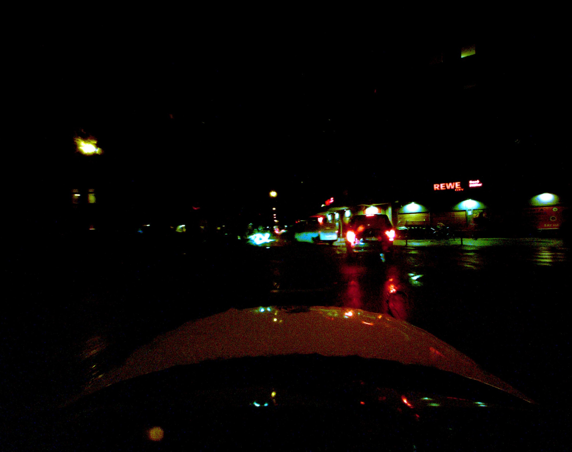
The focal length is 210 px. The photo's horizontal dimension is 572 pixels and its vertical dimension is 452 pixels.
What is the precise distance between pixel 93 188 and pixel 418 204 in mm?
36552

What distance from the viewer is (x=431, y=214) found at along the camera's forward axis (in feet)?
63.1

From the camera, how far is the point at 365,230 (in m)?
8.88

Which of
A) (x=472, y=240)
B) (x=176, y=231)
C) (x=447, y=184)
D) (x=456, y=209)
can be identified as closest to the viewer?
(x=472, y=240)

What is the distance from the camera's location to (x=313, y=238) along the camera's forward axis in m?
17.6

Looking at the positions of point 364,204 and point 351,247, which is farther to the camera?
point 364,204

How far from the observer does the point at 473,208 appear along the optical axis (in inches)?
714

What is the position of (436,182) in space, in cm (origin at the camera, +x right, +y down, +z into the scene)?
(1317, -374, 1925)

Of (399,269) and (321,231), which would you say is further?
(321,231)

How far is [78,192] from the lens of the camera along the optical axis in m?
26.0

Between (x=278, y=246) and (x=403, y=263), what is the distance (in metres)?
8.71

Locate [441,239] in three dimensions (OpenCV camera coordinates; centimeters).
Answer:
(1239, 120, 1755)

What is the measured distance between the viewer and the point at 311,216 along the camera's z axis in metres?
40.2

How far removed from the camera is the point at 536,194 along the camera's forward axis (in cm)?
1670

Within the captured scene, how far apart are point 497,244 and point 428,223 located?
6.64 meters

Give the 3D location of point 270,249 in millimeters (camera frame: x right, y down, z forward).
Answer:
(-1228, 1527, 13552)

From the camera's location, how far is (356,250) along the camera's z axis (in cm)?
890

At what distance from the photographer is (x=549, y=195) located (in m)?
16.5

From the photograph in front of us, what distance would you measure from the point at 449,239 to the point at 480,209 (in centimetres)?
387

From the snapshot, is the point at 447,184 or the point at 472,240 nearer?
the point at 472,240

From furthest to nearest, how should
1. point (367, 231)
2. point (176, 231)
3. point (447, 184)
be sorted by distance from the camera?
1. point (176, 231)
2. point (447, 184)
3. point (367, 231)

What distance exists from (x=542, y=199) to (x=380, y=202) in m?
11.6

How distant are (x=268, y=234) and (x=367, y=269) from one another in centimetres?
3003
